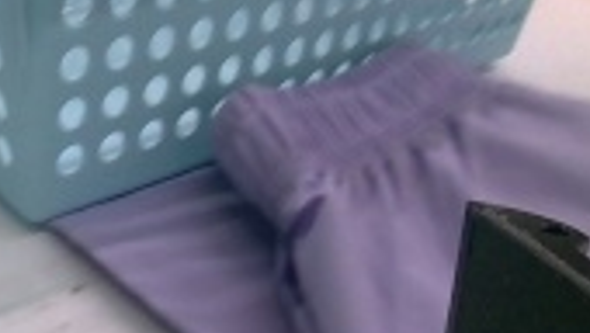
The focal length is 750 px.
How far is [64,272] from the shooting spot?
21.2cm

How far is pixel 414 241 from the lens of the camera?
229 millimetres

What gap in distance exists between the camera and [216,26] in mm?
227

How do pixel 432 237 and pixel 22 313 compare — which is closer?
pixel 22 313

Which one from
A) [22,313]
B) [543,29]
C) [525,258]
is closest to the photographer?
[525,258]

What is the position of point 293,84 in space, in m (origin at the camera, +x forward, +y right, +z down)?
(0.265, -0.002, -0.027)

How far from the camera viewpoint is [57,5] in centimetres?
18.3

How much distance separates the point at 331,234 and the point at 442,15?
15.0 cm

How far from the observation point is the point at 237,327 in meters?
0.20

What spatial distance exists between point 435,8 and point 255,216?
125 millimetres

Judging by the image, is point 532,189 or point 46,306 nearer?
point 46,306

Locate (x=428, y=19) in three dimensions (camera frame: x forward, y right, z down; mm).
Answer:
(320, 49, -57)

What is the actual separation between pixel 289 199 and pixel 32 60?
7.9 centimetres

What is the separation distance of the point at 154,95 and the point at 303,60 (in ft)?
0.21

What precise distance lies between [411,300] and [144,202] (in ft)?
0.28

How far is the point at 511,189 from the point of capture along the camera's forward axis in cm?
26.2

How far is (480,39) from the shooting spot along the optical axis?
366mm

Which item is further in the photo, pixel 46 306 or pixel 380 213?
pixel 380 213

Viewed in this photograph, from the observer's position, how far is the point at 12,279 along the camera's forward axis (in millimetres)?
204

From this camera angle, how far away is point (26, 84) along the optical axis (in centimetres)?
19.0

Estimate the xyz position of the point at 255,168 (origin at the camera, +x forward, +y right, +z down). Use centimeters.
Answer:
(22.4, -1.2, 0.1)

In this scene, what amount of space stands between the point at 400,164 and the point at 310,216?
0.169 feet

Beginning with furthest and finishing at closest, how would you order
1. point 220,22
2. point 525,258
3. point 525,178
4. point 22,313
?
point 525,178 → point 220,22 → point 22,313 → point 525,258
